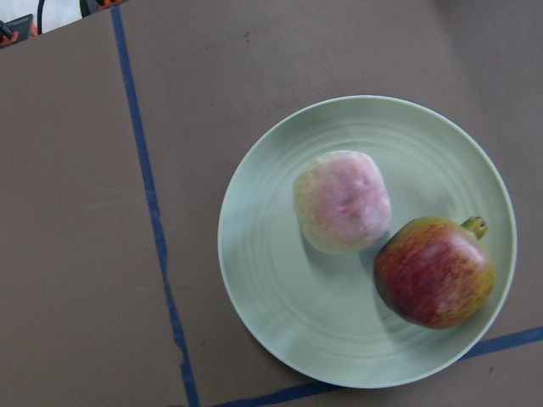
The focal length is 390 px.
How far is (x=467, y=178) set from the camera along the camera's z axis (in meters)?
0.314

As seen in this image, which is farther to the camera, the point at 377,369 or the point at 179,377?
the point at 179,377

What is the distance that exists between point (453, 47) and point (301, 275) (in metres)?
0.243

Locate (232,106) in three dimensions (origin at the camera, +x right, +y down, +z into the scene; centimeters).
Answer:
(-3.9, -9.1, 37.3)

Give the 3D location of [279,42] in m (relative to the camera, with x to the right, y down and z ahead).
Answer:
(0.007, -0.152, 0.374)

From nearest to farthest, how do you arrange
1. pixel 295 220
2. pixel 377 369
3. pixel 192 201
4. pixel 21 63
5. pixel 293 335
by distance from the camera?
pixel 377 369
pixel 293 335
pixel 295 220
pixel 192 201
pixel 21 63

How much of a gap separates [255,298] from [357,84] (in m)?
0.211

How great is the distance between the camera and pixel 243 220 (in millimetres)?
338

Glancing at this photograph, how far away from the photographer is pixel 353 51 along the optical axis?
362 millimetres

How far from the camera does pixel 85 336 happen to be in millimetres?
365

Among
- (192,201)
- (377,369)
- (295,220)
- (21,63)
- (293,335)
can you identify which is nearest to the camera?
(377,369)

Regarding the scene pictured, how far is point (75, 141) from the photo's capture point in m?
0.394

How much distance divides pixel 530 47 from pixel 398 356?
0.934ft

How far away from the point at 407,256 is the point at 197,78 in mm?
257

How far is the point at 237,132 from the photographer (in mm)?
369

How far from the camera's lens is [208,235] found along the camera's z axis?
14.17 inches

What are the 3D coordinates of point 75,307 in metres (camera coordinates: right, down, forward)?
(-0.186, 0.099, 0.370)

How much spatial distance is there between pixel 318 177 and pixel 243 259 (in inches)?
4.10

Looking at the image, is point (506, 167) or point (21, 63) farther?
point (21, 63)

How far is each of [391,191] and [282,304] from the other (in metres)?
0.134

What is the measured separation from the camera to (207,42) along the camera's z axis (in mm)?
386

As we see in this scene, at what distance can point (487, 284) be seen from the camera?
252mm

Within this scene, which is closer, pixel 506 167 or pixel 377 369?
pixel 377 369
